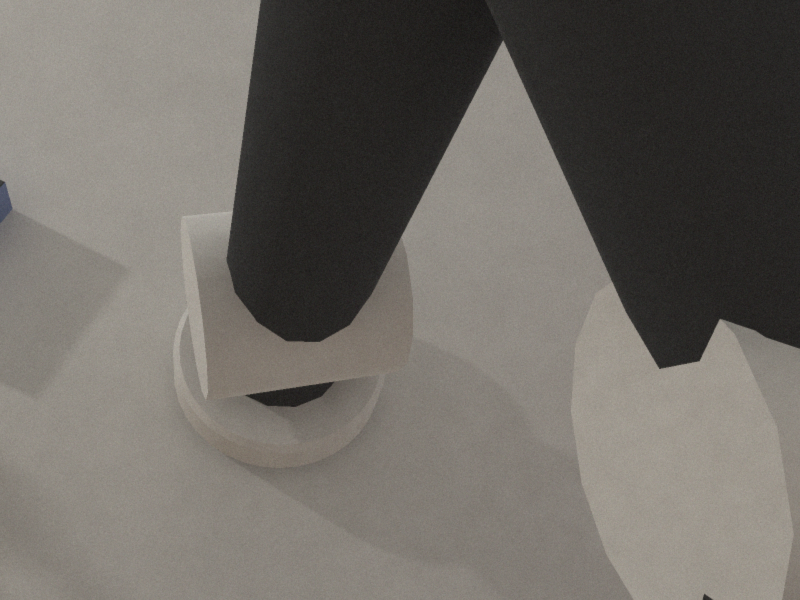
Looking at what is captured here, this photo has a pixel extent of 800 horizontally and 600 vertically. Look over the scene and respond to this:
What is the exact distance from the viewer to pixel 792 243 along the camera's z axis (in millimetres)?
213

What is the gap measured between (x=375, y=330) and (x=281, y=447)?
114 millimetres

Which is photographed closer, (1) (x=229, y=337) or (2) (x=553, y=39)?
(2) (x=553, y=39)

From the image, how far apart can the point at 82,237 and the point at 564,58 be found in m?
0.54

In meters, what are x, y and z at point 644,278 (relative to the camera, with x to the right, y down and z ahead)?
(0.060, -0.005, 0.237)

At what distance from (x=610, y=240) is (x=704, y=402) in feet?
0.15

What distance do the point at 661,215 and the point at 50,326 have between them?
514 mm

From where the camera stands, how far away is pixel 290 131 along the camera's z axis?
339mm

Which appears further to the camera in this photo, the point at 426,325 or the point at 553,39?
the point at 426,325

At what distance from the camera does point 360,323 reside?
0.53 meters

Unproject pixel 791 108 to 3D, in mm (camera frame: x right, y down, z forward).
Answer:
(82, -40, 202)

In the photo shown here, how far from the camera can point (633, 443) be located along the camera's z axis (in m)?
0.28

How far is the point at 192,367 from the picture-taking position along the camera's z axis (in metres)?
0.61

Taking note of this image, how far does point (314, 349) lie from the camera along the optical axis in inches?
20.63

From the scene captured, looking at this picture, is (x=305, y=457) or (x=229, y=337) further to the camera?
(x=305, y=457)

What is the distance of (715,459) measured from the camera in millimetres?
237

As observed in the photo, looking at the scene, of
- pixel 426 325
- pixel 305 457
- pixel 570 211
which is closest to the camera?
pixel 305 457

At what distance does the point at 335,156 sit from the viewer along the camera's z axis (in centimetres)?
33.9

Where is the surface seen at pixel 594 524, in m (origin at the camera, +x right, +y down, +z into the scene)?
(0.130, 0.150, 0.644)

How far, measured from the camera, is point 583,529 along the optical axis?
641mm

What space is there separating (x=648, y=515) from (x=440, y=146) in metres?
0.15

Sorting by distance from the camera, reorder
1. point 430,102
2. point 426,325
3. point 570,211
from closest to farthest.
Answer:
point 430,102 → point 426,325 → point 570,211

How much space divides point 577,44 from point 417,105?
107 mm
